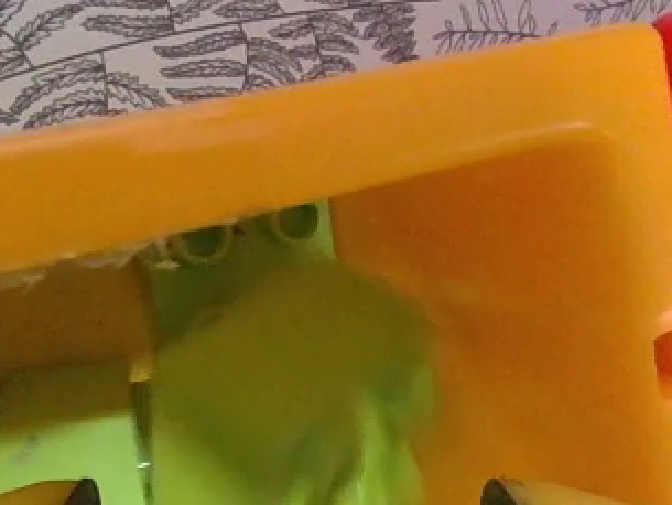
The blurred lime brick at pixel (280, 426) is more remote from the camera than the point at (571, 142) by one inch.
Looking through the camera, the point at (477, 25) is about seven inches away.
The estimated distance from the point at (547, 473) to the point at (501, 241) is one inch.
Seen from the camera, the point at (501, 241) lies at a depth of four inches.
From where the picture was taken, the point at (307, 320) is about five inches away.
